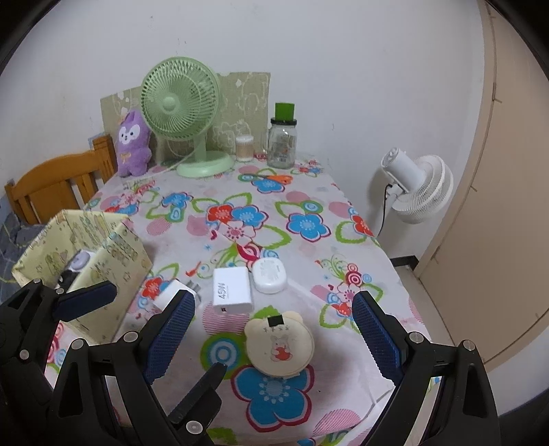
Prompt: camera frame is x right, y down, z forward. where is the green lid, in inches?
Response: (1.2, -12.6, 18.9)

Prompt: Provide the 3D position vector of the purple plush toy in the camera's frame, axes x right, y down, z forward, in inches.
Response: (-16.6, -10.9, 19.3)

